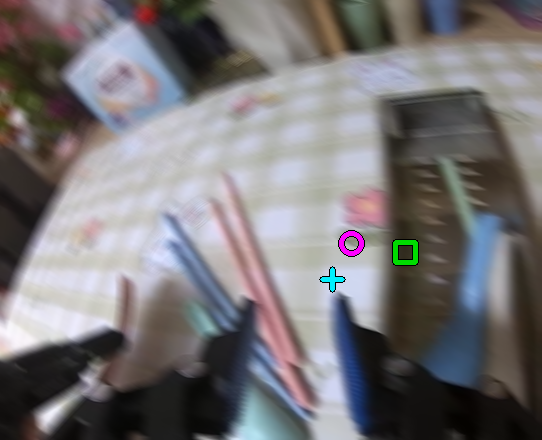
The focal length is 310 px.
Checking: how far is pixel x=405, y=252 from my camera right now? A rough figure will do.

8 inches.

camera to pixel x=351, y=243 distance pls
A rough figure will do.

9 inches.

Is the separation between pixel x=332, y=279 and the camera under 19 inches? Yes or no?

Yes.

